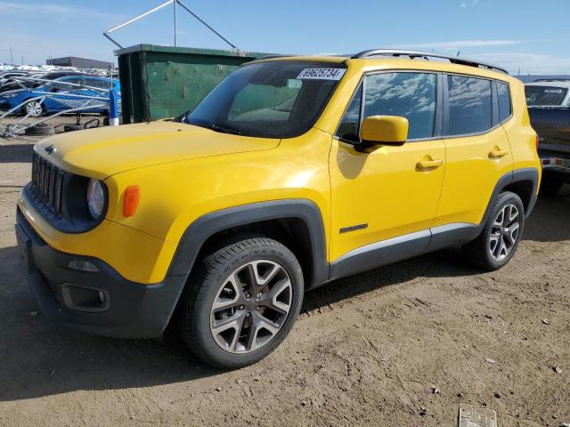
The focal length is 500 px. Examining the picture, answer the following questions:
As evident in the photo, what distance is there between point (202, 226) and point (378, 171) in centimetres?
131

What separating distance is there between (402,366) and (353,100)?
170cm

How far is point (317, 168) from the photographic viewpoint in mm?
2951

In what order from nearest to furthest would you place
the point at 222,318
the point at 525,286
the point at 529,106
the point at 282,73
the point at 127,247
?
the point at 127,247, the point at 222,318, the point at 282,73, the point at 525,286, the point at 529,106

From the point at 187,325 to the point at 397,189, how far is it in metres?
1.67

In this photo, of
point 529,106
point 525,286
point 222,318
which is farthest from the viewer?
point 529,106

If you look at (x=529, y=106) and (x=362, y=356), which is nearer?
(x=362, y=356)

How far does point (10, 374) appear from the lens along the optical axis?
109 inches

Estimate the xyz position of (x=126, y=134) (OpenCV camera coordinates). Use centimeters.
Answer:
(-100, -50, 315)

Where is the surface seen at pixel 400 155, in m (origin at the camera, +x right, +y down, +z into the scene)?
(0.79, -0.40, 3.40)

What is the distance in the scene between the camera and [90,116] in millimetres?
16672

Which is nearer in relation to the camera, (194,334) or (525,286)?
(194,334)

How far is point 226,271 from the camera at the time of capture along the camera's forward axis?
2674mm

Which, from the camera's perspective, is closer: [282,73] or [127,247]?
[127,247]

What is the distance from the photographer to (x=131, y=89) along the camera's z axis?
27.5ft

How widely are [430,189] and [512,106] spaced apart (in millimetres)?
1527

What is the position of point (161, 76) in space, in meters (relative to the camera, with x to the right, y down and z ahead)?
(-2.05, -2.28, 8.25)

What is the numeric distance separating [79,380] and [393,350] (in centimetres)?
190

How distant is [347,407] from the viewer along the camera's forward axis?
265cm

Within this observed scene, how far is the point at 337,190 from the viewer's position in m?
3.03

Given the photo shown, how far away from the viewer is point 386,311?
147 inches

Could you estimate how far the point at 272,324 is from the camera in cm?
298

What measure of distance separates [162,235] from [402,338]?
184cm
